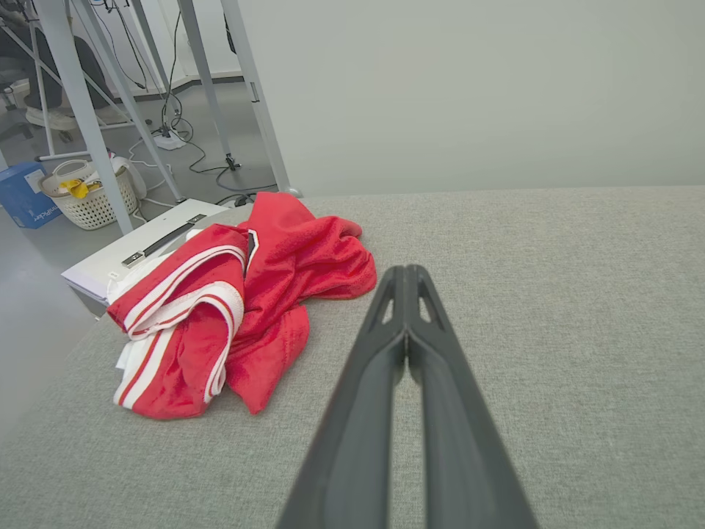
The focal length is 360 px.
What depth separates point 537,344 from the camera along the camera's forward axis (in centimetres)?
23.0

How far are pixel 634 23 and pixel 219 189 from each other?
1.189 meters

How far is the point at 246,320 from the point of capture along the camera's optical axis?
0.835 ft

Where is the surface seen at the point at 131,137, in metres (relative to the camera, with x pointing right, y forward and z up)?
(-1.105, 1.867, 0.640)

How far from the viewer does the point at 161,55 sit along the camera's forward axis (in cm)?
216.2

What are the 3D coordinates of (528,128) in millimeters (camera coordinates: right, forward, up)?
(277, 532, 215)

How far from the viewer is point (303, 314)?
0.264m

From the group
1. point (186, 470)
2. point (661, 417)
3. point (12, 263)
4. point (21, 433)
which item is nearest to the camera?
point (661, 417)

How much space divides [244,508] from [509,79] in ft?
1.890

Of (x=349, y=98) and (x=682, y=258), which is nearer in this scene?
(x=682, y=258)

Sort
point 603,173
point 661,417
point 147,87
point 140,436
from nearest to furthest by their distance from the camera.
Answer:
point 661,417 → point 140,436 → point 603,173 → point 147,87

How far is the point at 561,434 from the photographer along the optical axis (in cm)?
18.9

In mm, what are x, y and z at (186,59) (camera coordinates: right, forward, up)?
(-1082, 2377, 1340)

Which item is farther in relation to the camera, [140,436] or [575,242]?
[575,242]

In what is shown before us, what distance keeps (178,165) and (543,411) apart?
1594mm

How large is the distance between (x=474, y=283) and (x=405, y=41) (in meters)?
0.403

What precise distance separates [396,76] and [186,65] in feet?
7.950

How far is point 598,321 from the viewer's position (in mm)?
234

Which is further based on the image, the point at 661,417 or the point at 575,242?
the point at 575,242

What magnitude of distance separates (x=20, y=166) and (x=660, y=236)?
163.5 cm

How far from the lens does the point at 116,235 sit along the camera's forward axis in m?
1.132

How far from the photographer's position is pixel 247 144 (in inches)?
61.89

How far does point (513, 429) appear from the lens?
0.196 meters
